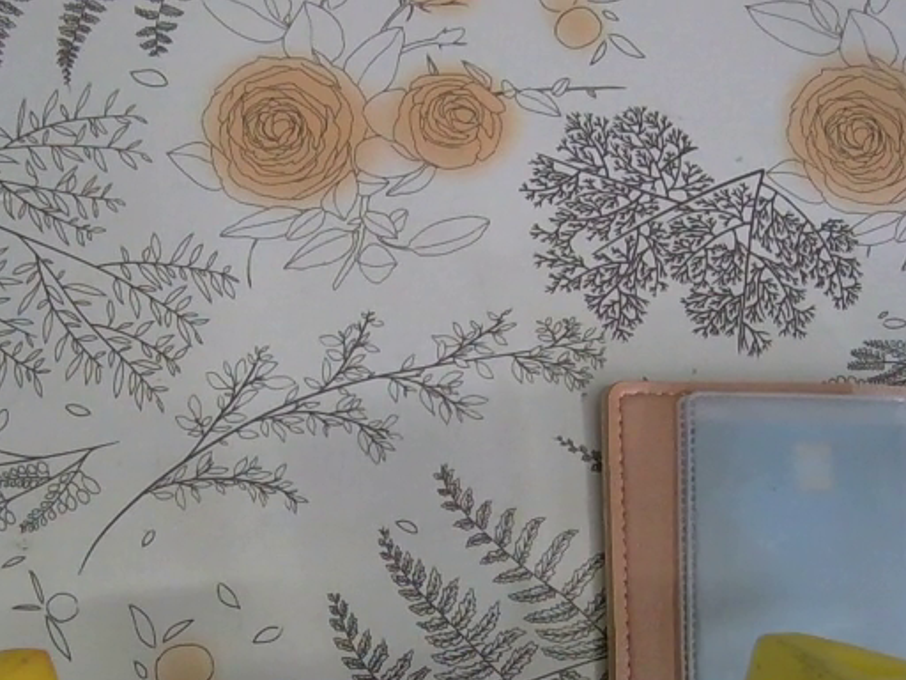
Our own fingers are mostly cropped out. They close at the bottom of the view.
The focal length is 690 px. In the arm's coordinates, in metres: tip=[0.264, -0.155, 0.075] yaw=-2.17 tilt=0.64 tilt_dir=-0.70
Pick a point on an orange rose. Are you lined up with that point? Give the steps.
Orange rose: at (285, 123)
Where the gripper would land, going straight down: (382, 628)
Gap right in the image ~ -0.022 m
Gap up in the image ~ 0.122 m
Image right, in the arm's axes = (cos(yaw), sin(yaw)) = (cos(-2.17), sin(-2.17)) = (-0.564, -0.826)
Image up, in the arm's axes = (-sin(yaw), cos(yaw)) = (0.826, -0.564)
Move = gap right * image right + gap up * image up = -0.022 * (-0.564, -0.826) + 0.122 * (0.826, -0.564) = (0.113, -0.051) m
New position = tip + move = (0.264, -0.155) + (0.113, -0.051) = (0.377, -0.206) m
Length of the move = sqrt(0.113**2 + (-0.051)**2) = 0.124 m
Lined up (within 0.02 m)? 0.124 >= 0.02, so no
